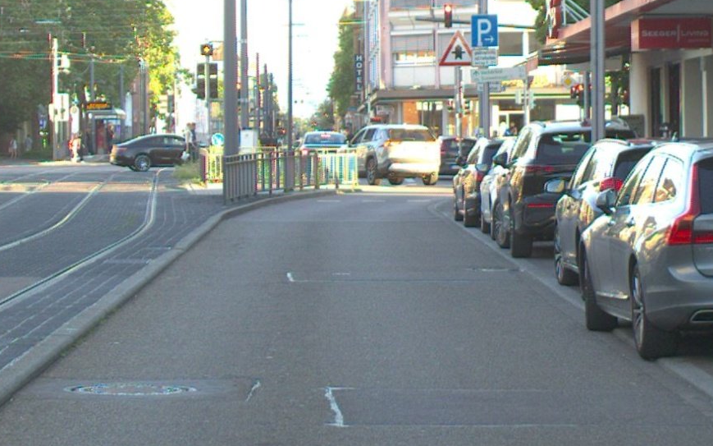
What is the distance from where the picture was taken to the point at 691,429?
14821 millimetres

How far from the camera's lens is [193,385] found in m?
17.3

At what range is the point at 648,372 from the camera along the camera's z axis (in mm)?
18252

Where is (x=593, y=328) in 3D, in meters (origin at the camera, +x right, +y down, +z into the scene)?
(1.87, 0.82, 22.23)

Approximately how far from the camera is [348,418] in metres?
15.2

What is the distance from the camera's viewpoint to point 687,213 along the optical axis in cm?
1816

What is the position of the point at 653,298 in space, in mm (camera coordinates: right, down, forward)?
(2045, 517, 19391)

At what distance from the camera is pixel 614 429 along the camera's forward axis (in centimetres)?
1480

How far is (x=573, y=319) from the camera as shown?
23.3 metres

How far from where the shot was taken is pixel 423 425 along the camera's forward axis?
1502 centimetres

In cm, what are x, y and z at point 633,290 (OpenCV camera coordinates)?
(204, 49, 2069)

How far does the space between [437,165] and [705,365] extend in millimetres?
57492

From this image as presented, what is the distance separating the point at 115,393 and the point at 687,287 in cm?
397

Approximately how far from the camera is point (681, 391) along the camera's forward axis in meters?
17.1
